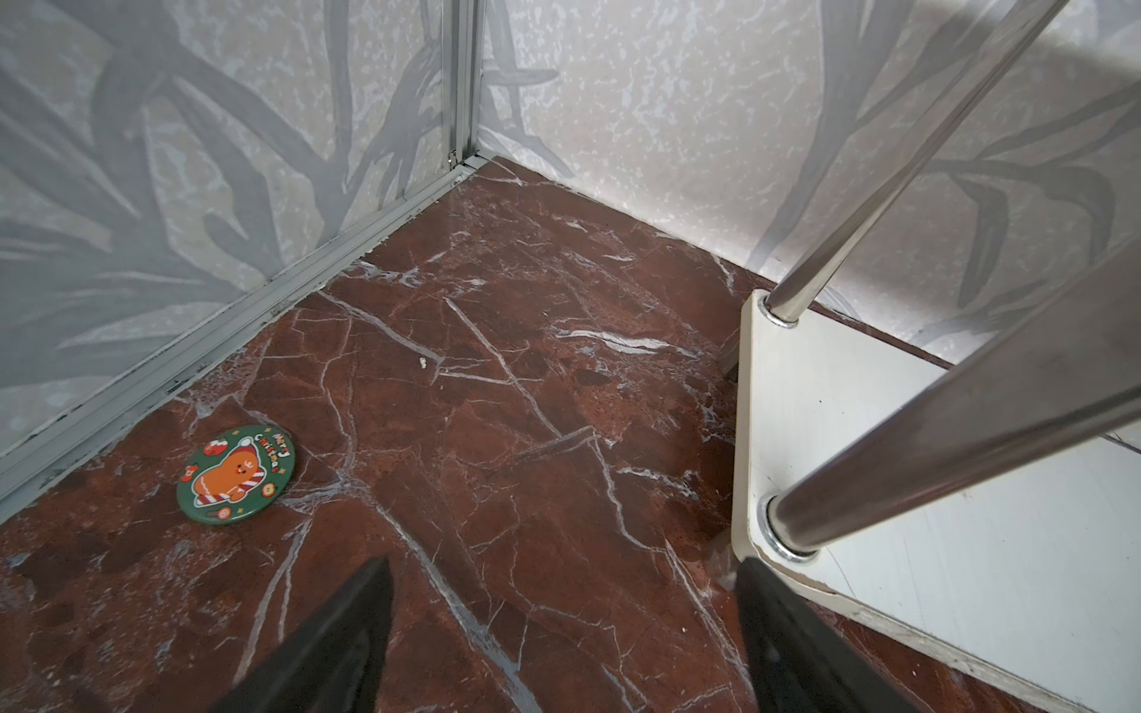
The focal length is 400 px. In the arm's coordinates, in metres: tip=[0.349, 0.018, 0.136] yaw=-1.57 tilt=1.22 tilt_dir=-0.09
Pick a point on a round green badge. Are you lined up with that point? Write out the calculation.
Round green badge: at (235, 476)
Where the gripper would land if lowered vertically: (497, 669)
Offset right in the image ≈ -0.139 m
Offset up in the image ≈ 0.069 m
Image right, in the arm's axes = (cos(yaw), sin(yaw)) = (cos(-1.57), sin(-1.57)) = (0.001, -1.000)
Image up, in the arm's axes = (-sin(yaw), cos(yaw)) = (1.000, 0.001)
Move = offset right × image right + offset up × image up = -0.139 × (0.001, -1.000) + 0.069 × (1.000, 0.001) = (0.069, 0.139) m
Goal = tip + move = (0.349, 0.018) + (0.069, 0.139) = (0.418, 0.157) m
Distance to move = √(0.069² + 0.139²) = 0.155 m
Lined up (within 0.02 m)? 0.155 ≥ 0.02, so no
